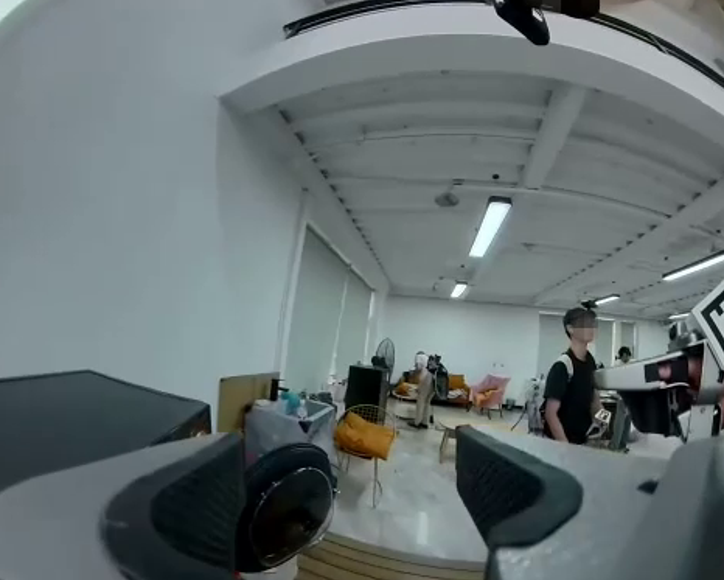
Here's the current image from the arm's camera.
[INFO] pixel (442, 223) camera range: 291 centimeters
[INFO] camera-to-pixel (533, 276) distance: 404 centimeters
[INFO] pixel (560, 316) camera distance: 530 centimeters
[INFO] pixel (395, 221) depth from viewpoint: 306 centimeters
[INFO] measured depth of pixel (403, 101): 142 centimeters
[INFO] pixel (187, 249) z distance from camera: 109 centimeters
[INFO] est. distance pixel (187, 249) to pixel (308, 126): 135 centimeters
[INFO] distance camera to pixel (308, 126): 171 centimeters
